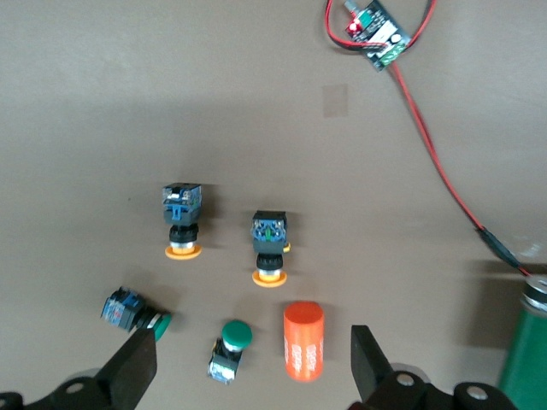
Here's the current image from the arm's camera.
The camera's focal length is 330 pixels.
Q: From where this photo was taken, how far away is the orange cylinder, in mm? Format: JSON
A: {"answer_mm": 379}
Q: Let me know whether the orange cylinder exceeds 100 mm in width. Format: JSON
A: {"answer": false}
Q: What's the physical length of the orange cylinder, in mm? Format: JSON
A: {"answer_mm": 91}
